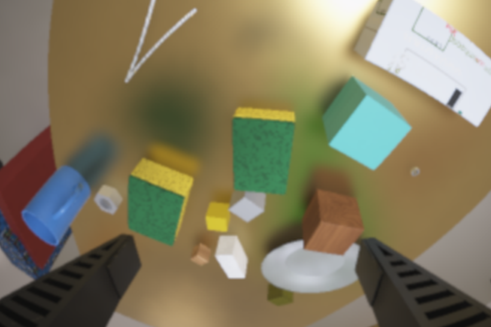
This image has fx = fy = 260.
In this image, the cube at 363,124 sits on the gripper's right.
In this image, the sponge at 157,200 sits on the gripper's left.
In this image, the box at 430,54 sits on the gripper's right.
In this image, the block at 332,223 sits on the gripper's right.
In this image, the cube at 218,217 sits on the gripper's left.
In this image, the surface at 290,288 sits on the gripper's right.
